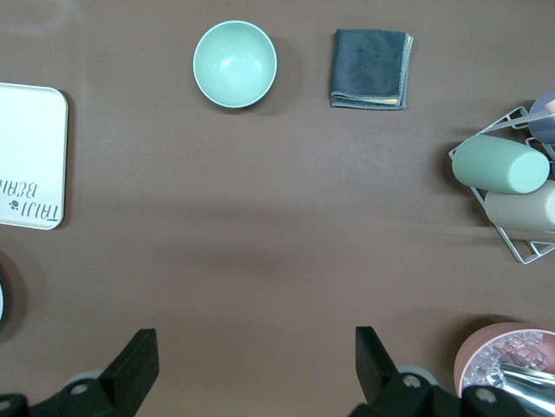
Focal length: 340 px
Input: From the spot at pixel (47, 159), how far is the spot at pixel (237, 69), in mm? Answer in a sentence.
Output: In the real scene, the spot at pixel (47, 159) and the spot at pixel (237, 69) are separated by 402 mm, point to point.
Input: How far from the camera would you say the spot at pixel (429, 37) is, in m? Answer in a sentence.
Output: The distance from the camera to the spot at pixel (429, 37) is 0.545 m.
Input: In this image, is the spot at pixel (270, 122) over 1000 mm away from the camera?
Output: no
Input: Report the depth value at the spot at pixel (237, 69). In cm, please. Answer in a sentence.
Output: Seen from the camera, the spot at pixel (237, 69) lies at a depth of 57.5 cm.
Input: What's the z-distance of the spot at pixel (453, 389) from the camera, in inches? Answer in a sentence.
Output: Measured from the camera, the spot at pixel (453, 389) is 23.5 in away.
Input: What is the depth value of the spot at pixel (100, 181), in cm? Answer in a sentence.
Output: From the viewpoint of this photo, the spot at pixel (100, 181) is 63.0 cm away.
